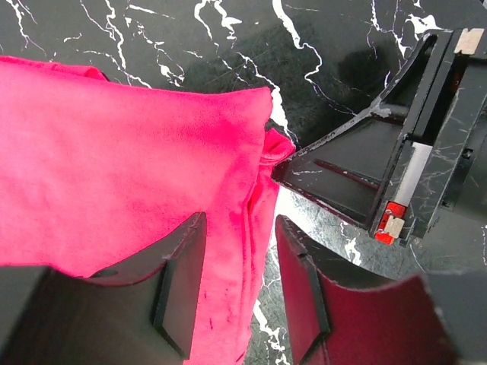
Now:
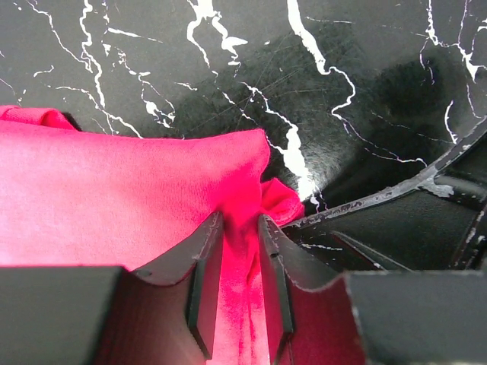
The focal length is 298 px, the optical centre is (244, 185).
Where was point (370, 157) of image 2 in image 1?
[333, 111]
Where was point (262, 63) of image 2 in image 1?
[253, 38]
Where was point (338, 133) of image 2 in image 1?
[309, 93]
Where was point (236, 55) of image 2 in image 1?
[233, 32]
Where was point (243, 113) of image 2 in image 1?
[238, 76]
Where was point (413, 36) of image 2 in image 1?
[362, 23]
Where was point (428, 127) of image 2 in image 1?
[373, 89]
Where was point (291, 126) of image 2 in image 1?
[274, 87]
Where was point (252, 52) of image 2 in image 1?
[245, 30]
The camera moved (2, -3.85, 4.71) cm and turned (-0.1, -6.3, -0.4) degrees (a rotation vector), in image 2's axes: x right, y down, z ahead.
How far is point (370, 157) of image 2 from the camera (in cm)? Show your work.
Match in image 1: (333, 111)
Lens distortion: small
Without the rotation = (333, 111) rotated by (0.1, 6.3, 0.4) degrees = (371, 108)
Disparity in y = 108 − 157 = -49 px
Pixels from centre = 108 − 185 = -77 px
Depth = (focal length × move down − pixels from centre × move ahead) / disparity = (298 × (-3.85) − (-77) × 4.71) / (-49) = (-1147.3 − (-362.67)) / (-49) = -784.63 / (-49) = 16.0 cm
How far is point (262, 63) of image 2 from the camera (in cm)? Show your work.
Match in image 1: (253, 38)
Lens distortion: small
Without the rotation = (253, 38) rotated by (0.1, 6.3, 0.4) degrees = (287, 36)
Disparity in y = 36 − 63 = -27 px
Pixels from centre = 36 − 185 = -149 px
Depth = (focal length × move down − pixels from centre × move ahead) / disparity = (298 × (-3.85) − (-149) × 4.71) / (-27) = (-1147.3 − (-701.79)) / (-27) = -445.51 / (-27) = 16.5 cm
